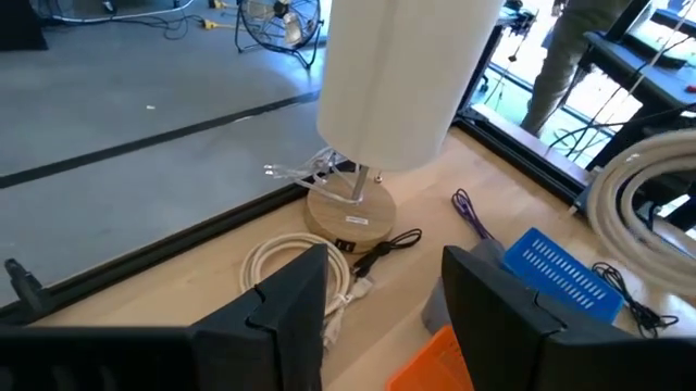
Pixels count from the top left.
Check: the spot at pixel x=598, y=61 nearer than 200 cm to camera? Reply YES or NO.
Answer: YES
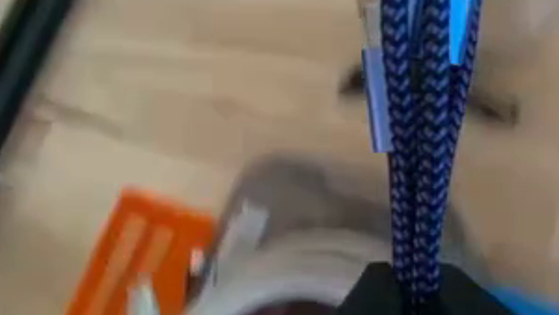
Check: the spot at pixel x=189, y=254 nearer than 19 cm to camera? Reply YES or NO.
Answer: NO
